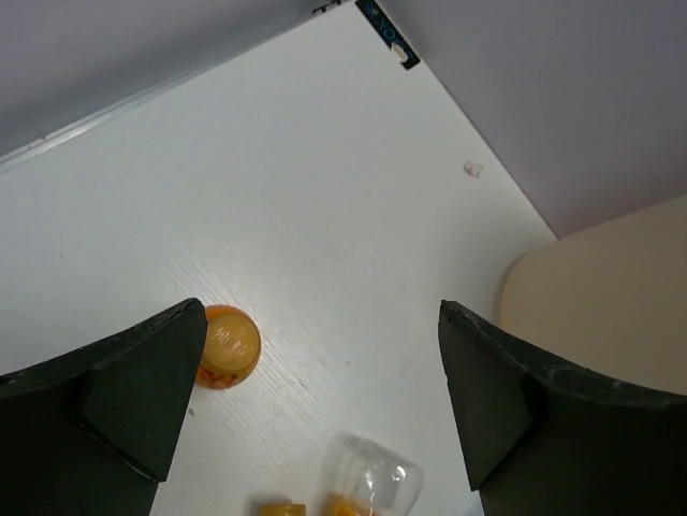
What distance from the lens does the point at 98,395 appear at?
0.084 metres

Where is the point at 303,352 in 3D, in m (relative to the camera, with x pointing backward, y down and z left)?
(-0.407, 0.087, 0.031)

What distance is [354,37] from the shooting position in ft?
1.718

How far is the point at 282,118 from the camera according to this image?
456 millimetres

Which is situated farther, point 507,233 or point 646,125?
point 507,233

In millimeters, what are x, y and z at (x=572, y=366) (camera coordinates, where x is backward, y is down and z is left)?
(-87, 22, -50)

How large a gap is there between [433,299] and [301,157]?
21.6cm

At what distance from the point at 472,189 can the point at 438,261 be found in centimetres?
11.8

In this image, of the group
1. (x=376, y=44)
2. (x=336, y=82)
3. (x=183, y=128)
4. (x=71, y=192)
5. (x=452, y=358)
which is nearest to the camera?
(x=452, y=358)

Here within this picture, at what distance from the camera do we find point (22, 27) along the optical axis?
29.8 centimetres

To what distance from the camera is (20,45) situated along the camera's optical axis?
30.9 centimetres

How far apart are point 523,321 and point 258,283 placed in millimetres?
291

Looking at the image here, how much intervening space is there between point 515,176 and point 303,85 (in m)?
0.312

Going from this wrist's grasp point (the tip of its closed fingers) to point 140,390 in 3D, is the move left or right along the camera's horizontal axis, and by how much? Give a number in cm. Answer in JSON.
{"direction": "left", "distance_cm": 4.2}

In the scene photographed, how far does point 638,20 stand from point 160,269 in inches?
19.53

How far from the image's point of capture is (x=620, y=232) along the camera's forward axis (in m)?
0.395

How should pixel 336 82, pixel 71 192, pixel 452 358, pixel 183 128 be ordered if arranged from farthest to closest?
pixel 336 82, pixel 183 128, pixel 71 192, pixel 452 358

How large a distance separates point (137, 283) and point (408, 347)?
27.5 cm

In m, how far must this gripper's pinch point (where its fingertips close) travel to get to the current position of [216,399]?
0.260

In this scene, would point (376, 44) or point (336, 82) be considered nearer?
point (336, 82)

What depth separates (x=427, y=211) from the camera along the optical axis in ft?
1.658

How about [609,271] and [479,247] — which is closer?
[609,271]

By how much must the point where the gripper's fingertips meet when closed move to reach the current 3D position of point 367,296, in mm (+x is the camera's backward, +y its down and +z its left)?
(-299, 19, -40)

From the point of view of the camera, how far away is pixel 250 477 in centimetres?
36.3

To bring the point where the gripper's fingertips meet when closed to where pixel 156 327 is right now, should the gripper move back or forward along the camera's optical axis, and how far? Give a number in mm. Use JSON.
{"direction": "back", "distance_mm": 37}

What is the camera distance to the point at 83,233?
1.162ft

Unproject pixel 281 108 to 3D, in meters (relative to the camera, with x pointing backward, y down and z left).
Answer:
(-0.459, -0.168, 0.059)
